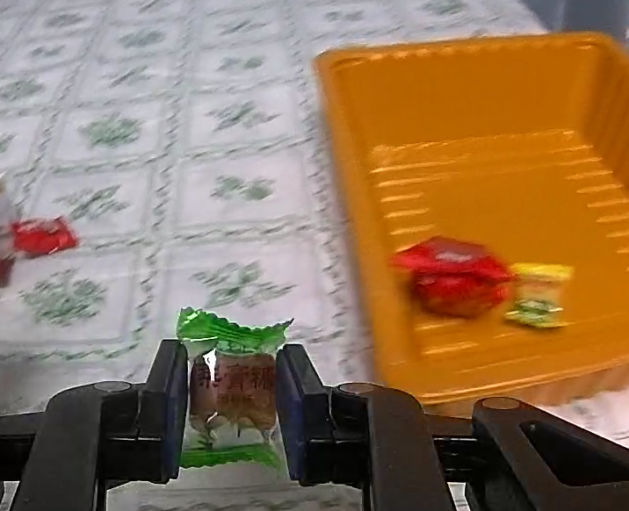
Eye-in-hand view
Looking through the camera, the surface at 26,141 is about 471 millimeters away.
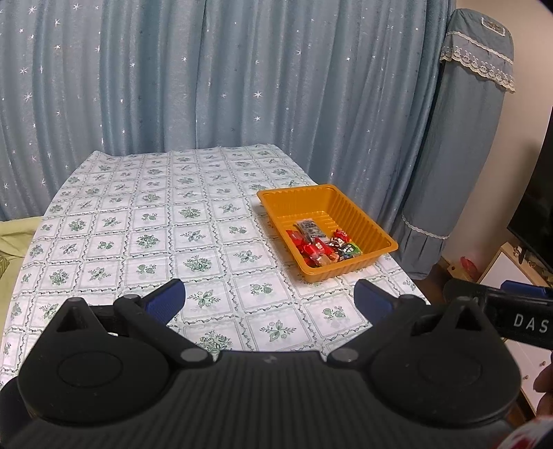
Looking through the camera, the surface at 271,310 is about 406 millimeters away.
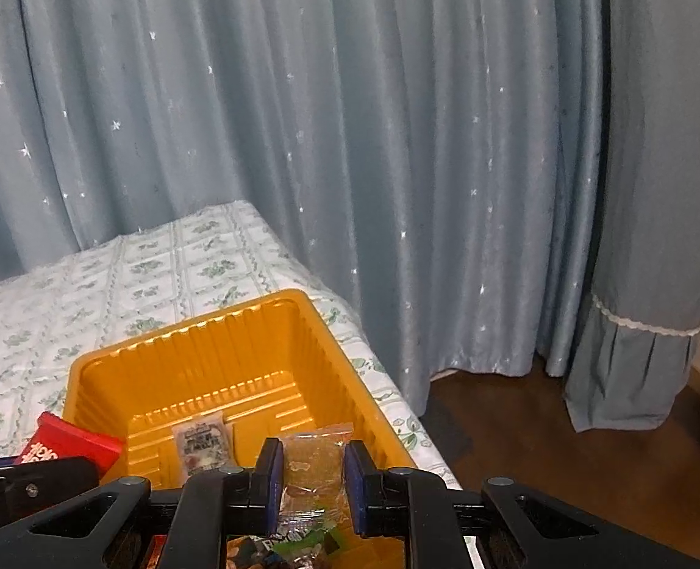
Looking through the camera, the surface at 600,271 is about 1092 millimeters away.
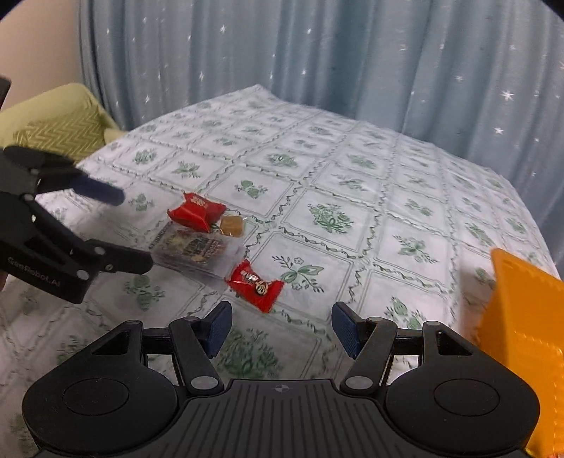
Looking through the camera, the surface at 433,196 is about 342 millimeters away.
